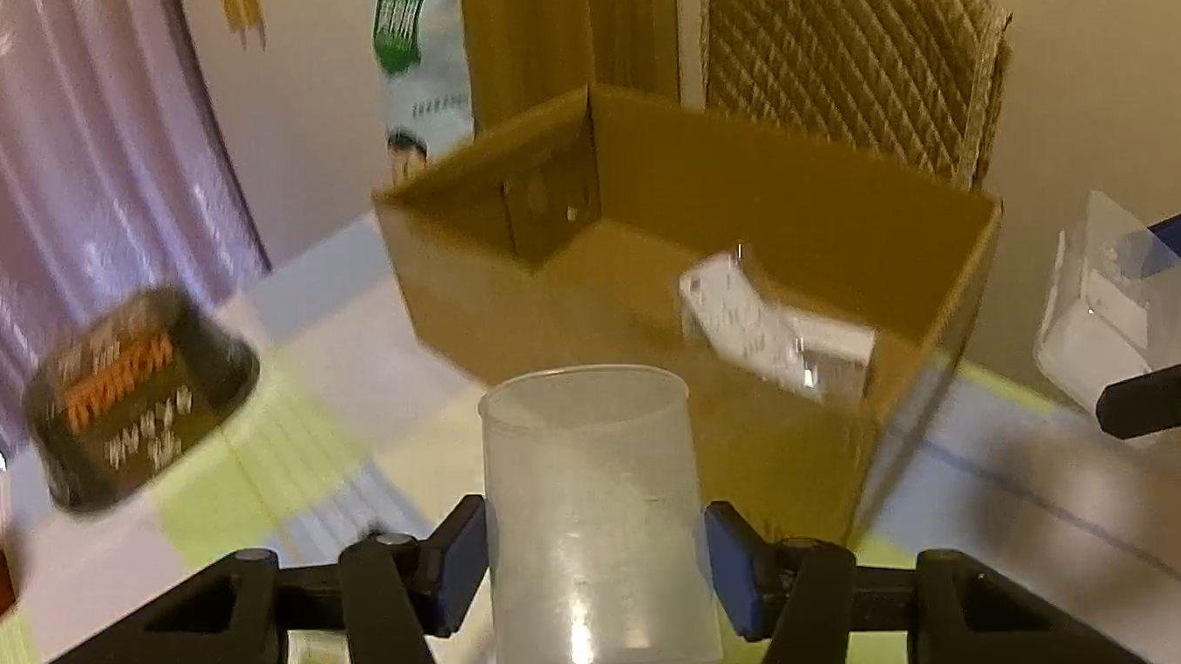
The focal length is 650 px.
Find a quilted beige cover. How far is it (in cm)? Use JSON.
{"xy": [865, 51], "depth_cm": 69.7}
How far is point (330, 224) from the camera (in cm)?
98.8
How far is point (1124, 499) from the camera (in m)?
0.299
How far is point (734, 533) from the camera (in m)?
0.129
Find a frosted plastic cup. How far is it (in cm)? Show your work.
Position in the image: (597, 544)
Edges: (489, 538), (700, 514)
Span in pixels = √((700 − 489)² + (538 − 514)²) = 212 px
Actual span ≈ 4.8 cm
Distance from the camera = focal length × actual span ÷ span in pixels = 650 × 4.8 ÷ 212 = 14.7 cm
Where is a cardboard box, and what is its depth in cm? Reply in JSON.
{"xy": [544, 244], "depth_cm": 53.0}
